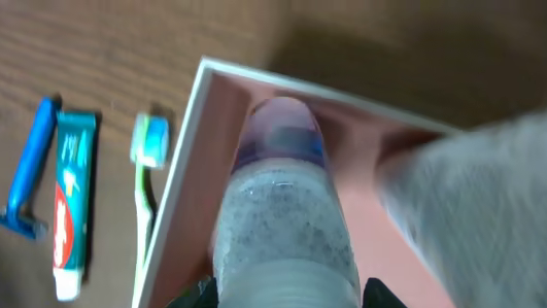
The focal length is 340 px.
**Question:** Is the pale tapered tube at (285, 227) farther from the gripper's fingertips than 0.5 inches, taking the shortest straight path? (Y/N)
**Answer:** Y

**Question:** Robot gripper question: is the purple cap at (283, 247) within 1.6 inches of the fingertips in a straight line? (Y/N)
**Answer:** Y

